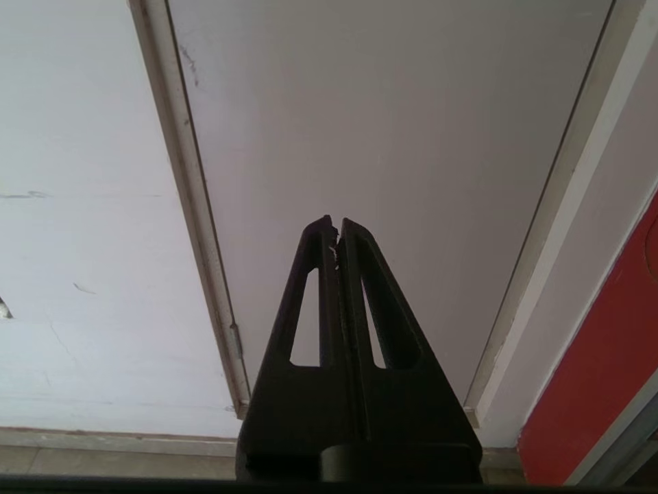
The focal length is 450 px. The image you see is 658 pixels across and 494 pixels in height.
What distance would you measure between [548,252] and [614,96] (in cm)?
25.2

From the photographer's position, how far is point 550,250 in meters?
0.73

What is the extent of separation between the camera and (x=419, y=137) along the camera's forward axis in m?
0.62

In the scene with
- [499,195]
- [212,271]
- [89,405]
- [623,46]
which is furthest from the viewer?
[89,405]

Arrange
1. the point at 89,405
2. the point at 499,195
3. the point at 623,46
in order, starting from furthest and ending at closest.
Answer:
1. the point at 89,405
2. the point at 499,195
3. the point at 623,46

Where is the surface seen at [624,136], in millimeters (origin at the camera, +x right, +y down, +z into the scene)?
(370, -139, 587)

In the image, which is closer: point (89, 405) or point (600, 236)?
point (600, 236)

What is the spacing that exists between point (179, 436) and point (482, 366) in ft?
2.51

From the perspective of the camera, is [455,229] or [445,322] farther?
[445,322]

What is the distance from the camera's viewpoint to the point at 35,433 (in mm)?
1125

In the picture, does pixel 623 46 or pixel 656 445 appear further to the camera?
pixel 656 445

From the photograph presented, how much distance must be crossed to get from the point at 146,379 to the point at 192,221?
45.5cm

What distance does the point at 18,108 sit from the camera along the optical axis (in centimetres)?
56.2

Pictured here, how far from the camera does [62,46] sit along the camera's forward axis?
0.52 meters

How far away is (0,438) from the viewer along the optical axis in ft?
3.73

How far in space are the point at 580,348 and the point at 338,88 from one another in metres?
0.61

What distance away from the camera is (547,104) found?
59.7 centimetres

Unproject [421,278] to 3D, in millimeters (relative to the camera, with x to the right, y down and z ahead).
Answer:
(161, 54, 792)

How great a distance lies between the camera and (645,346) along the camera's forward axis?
2.111 feet

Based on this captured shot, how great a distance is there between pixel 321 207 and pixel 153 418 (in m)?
0.75

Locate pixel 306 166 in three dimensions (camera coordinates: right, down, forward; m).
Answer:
(-0.035, -0.118, 0.655)

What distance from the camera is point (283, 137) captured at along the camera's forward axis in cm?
62.5

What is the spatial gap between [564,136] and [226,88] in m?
0.46
